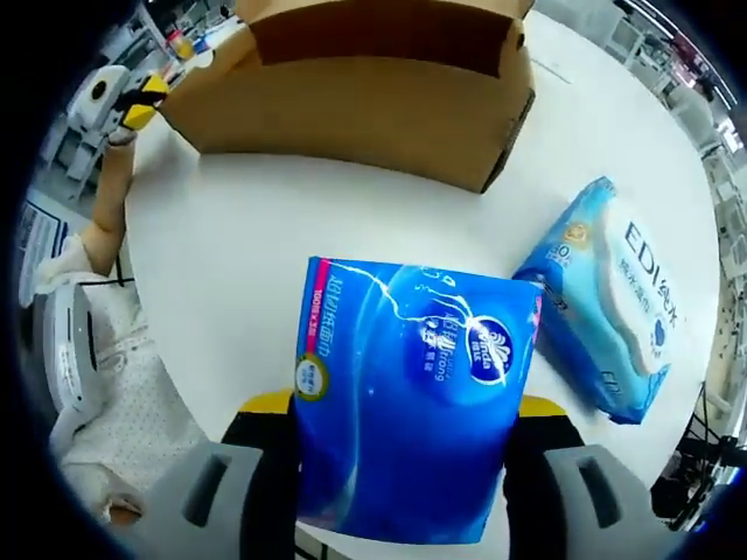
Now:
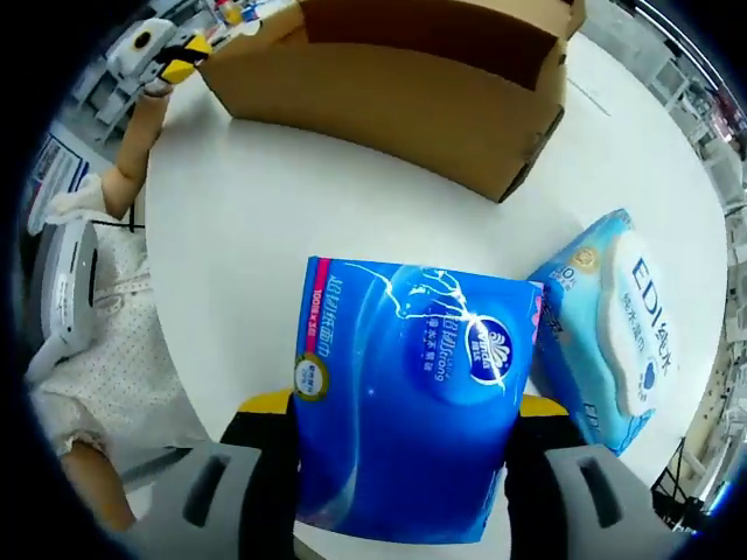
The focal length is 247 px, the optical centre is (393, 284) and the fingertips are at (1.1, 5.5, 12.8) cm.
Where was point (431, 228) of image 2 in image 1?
[417, 229]
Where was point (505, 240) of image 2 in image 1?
[493, 229]
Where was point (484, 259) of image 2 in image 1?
[474, 252]
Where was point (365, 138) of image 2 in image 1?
[333, 151]
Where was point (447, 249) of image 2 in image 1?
[435, 247]
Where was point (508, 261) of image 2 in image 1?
[499, 250]
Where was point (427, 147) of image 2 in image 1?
[398, 150]
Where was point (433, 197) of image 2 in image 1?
[413, 199]
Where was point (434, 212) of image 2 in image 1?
[417, 213]
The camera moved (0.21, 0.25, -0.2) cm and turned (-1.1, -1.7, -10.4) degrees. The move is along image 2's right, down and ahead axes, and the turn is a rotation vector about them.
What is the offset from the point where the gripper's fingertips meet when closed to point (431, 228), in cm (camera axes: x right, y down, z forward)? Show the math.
Match in image 1: (417, 229)
Lens distortion: small
Without the rotation = (417, 229) rotated by (1.1, 1.7, 10.4) degrees = (435, 230)
Shift in x = 435 − 431 = 4 px, too small to triangulate
Depth by eye ≈ 14.8 cm
Right of the camera = (x − centre x) × depth ÷ focal length = (431 − 393) × 14.8 ÷ 247 = 2.3 cm
Down from the camera = (y − centre y) × depth ÷ focal length = (228 − 284) × 14.8 ÷ 247 = -3.4 cm
Offset = (right, down, depth) − fingertips = (2.3, -3.4, 14.8) − (1.1, 5.5, 12.8) = (1.2, -8.9, 2.0) cm
Between the fingers? no
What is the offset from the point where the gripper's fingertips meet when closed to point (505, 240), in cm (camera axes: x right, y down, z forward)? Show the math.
Match in image 1: (493, 229)
Lens distortion: small
Without the rotation = (493, 229) rotated by (1.1, 1.7, 10.4) degrees = (511, 243)
Shift in x = 511 − 505 = 6 px, too small to triangulate
Depth by eye ≈ 14.6 cm
Right of the camera ≈ 7.3 cm
Down from the camera ≈ -2.8 cm
Offset = (right, down, depth) − fingertips = (7.3, -2.8, 14.6) − (1.1, 5.5, 12.8) = (6.2, -8.3, 1.8) cm
Between the fingers? no
